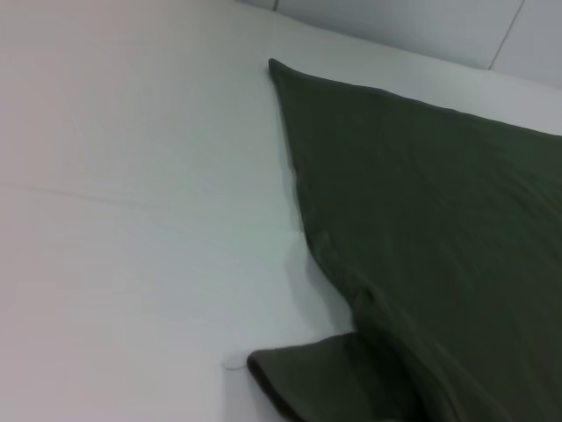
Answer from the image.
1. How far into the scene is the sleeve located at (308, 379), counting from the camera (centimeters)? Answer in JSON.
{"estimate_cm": 24.8}
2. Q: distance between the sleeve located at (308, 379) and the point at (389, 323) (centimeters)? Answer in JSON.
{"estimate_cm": 6.6}
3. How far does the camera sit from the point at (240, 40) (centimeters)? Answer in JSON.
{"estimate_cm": 66.3}
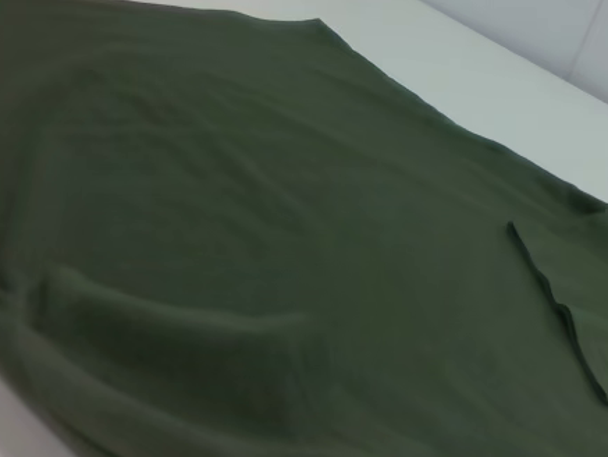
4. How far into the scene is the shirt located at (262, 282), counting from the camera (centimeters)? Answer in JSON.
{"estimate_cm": 40.5}
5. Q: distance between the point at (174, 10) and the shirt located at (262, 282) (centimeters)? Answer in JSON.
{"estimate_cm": 42.4}
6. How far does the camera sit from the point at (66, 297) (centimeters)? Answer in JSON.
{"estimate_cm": 35.2}
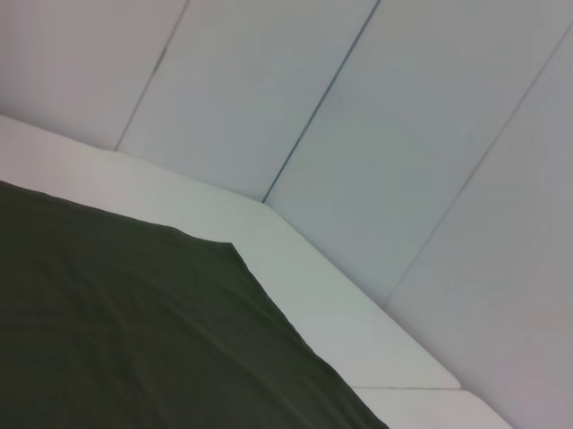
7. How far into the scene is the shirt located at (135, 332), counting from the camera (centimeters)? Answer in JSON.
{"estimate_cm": 47.6}
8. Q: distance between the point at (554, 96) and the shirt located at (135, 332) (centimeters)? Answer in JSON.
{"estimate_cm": 71.6}
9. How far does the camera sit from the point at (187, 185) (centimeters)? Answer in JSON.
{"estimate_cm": 98.2}
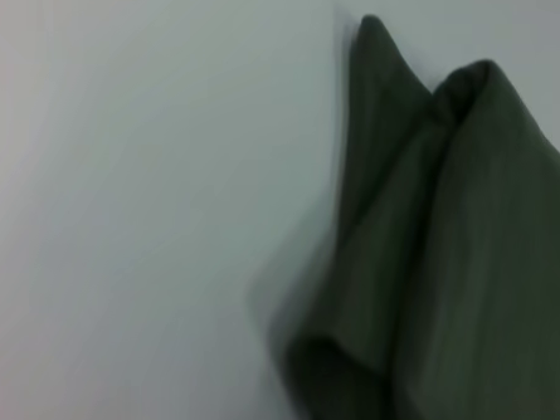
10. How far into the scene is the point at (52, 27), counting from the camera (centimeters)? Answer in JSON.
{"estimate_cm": 19.3}
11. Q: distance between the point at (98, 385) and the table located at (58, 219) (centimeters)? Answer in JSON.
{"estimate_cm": 3.9}
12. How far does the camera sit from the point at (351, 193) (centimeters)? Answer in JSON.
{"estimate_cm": 26.2}
